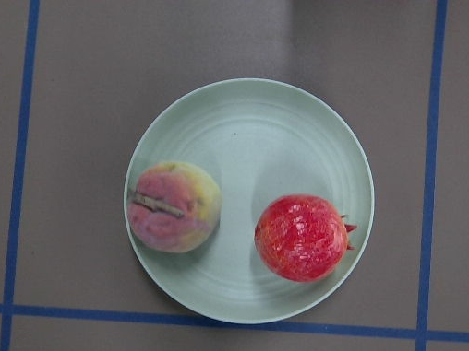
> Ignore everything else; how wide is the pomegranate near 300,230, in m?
0.076 m.
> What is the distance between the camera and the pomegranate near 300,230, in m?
0.346 m.
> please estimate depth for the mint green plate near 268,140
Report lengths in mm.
415 mm.
